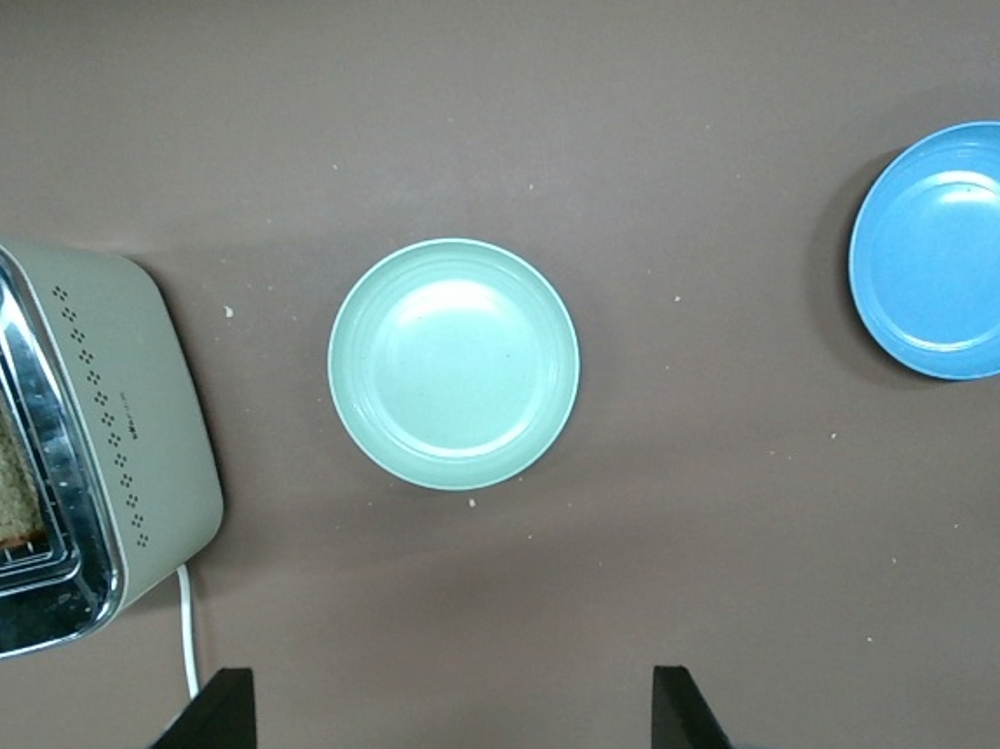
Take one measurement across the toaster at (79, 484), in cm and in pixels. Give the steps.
Actual size ~ 24.8 cm
Edges: (79, 251), (79, 636)
Size in pixels = 636 - 251 = 385 px
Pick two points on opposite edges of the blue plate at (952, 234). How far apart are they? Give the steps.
Actual size ~ 19.4 cm
Edges: (950, 128), (950, 378)
Size in pixels = 378 - 128 = 250 px
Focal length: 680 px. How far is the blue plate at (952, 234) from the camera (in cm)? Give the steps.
Depth = focal length * actual size / size in pixels = 680 * 19.4 / 250 = 52.8 cm
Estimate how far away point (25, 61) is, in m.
0.512
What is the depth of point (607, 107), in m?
0.526
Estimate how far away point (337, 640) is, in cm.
59.1
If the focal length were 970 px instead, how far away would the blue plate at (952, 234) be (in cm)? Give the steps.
Depth = focal length * actual size / size in pixels = 970 * 19.4 / 250 = 75.3 cm
